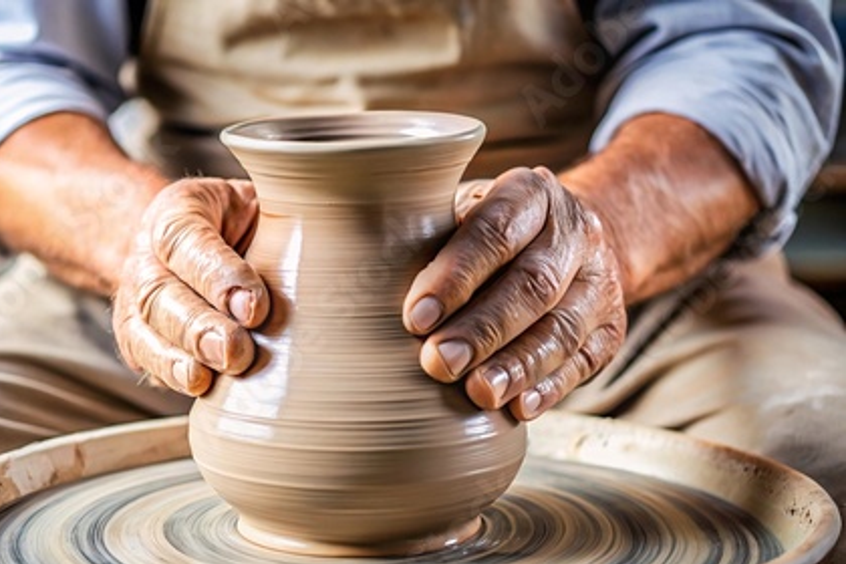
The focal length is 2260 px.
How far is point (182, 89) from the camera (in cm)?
148.7
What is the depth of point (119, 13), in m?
1.518
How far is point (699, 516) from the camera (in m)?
1.113
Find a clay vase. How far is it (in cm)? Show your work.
Pixel: (351, 349)
Endpoints: (347, 115), (351, 554)
Size in the image = √((351 - 347)² + (554 - 115)²) = 439 px
True size ≈ 20.0 cm
Distance from the camera = focal length · true size / size in the image = 2260 · 20.0 / 439 = 103.0 cm
